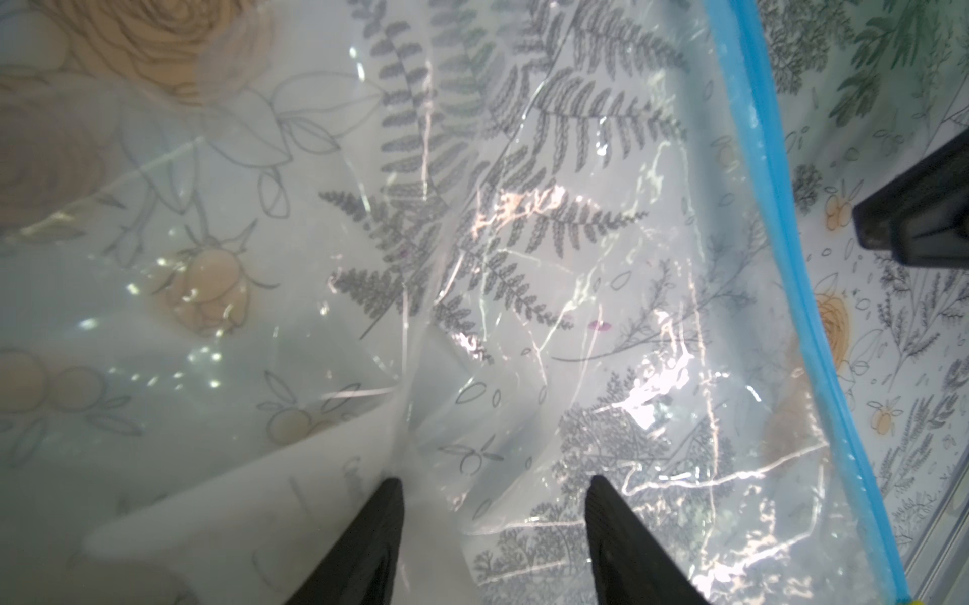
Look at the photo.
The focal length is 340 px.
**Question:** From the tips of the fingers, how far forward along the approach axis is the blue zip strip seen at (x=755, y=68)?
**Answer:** 0.078 meters

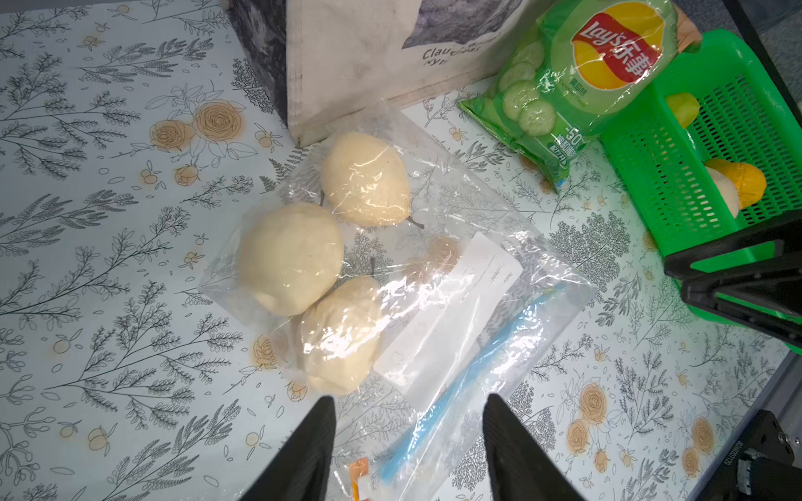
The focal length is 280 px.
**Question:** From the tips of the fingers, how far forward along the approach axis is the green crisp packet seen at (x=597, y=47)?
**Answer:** 0.270 meters

